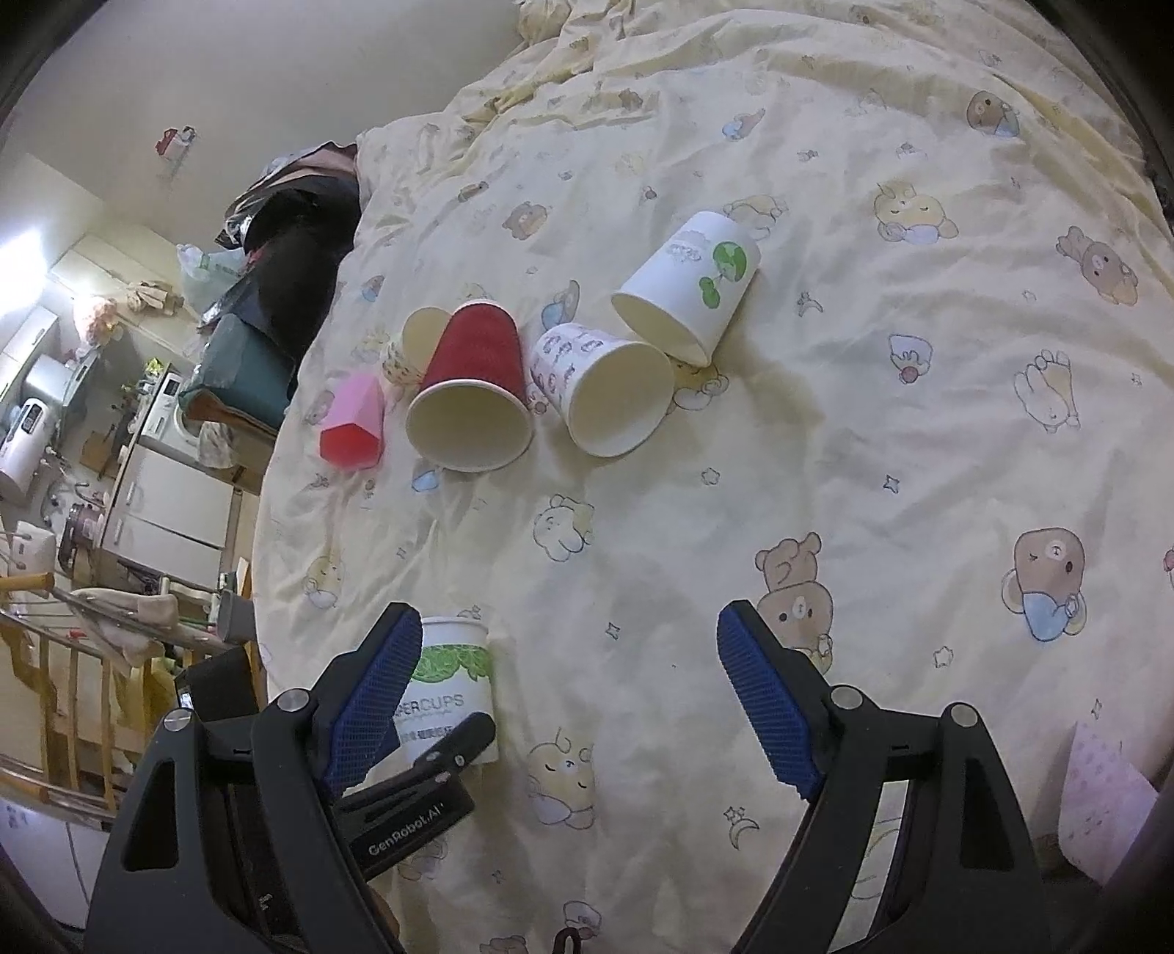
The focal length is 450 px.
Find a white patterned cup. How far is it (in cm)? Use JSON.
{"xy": [605, 389], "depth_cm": 23.7}
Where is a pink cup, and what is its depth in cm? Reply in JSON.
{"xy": [353, 428], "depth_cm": 38.9}
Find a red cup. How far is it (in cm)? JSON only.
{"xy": [472, 395], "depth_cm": 27.7}
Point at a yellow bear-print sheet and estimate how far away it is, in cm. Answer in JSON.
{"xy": [918, 456], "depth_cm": 16.7}
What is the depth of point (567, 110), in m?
0.56
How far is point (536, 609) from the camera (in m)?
0.26
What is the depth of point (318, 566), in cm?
39.8
